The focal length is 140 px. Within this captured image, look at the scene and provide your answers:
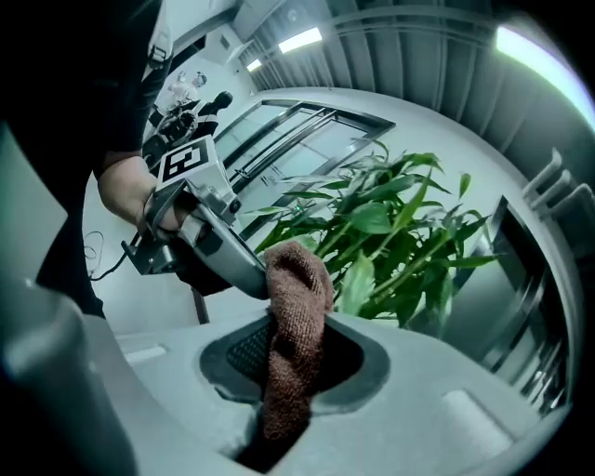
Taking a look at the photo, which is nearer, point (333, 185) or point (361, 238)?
point (361, 238)

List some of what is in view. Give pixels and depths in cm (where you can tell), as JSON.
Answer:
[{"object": "plant", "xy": [391, 232]}, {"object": "cloth", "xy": [296, 325], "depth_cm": 6.5}]

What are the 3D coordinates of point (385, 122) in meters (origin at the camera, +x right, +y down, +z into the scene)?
(0.839, -1.116, 1.014)

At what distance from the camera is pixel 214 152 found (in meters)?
0.114

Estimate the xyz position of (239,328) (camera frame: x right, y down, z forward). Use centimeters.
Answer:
(-3.3, 5.1, 6.6)

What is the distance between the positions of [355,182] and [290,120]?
2244 millimetres

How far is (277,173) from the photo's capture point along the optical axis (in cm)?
142.0

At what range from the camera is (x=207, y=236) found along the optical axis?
0.107 meters

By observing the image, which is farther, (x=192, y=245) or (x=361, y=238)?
(x=361, y=238)

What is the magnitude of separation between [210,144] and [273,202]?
1.196m

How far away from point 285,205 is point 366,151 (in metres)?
0.839

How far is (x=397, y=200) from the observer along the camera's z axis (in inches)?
11.51

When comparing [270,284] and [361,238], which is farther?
[361,238]

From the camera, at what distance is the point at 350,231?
1.172 feet

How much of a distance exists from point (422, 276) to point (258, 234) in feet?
3.718

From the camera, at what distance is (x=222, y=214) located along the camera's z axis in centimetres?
14.8

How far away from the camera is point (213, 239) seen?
107mm

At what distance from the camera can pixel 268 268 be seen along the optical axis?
0.100m
